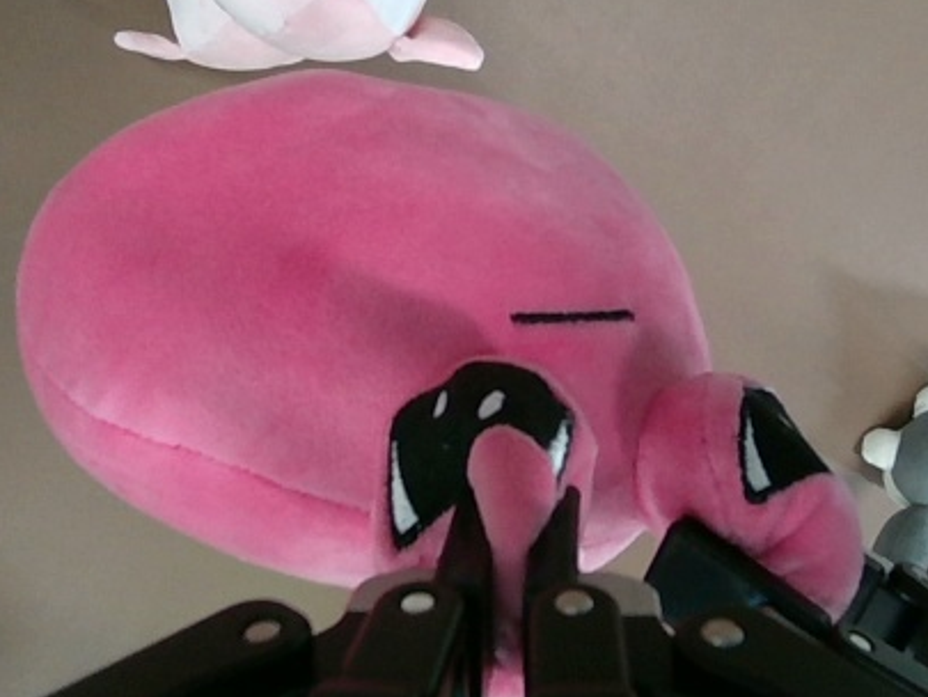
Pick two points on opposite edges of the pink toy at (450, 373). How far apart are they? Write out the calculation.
True size ~ 19.8 cm
Edges: (74, 170), (852, 590)
Size in the image = sqrt((852 - 74)**2 + (590 - 170)**2) = 884 px
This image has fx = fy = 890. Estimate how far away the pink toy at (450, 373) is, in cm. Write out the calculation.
Depth = focal length * true size / size in the image = 890 * 19.8 / 884 = 19.9 cm
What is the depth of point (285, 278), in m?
0.197
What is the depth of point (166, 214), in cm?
20.1
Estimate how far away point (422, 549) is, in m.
0.152
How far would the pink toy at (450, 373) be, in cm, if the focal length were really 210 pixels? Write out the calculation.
Depth = focal length * true size / size in the image = 210 * 19.8 / 884 = 4.7 cm
